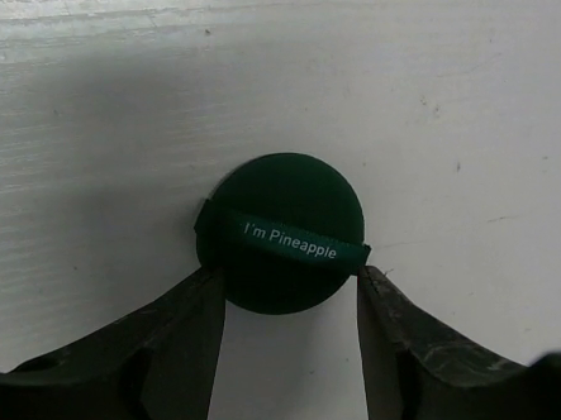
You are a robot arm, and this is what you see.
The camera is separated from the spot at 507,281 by 20.0cm.
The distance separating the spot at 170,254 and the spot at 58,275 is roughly 3.0cm.
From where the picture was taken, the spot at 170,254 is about 14.9cm away.
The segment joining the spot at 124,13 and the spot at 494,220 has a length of 14.6cm.
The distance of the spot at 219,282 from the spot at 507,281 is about 12.5cm.
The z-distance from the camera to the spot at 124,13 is 12.7cm.
